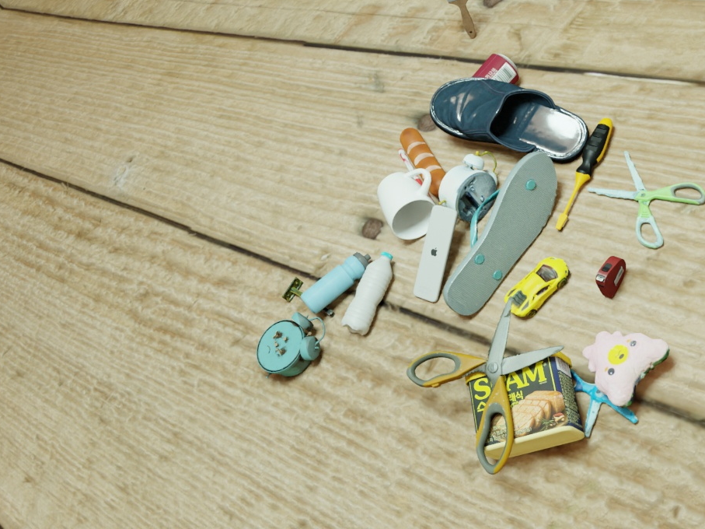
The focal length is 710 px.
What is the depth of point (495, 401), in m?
0.909
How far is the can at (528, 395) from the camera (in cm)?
92.2
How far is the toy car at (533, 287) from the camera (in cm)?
102.5
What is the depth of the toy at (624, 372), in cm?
90.4
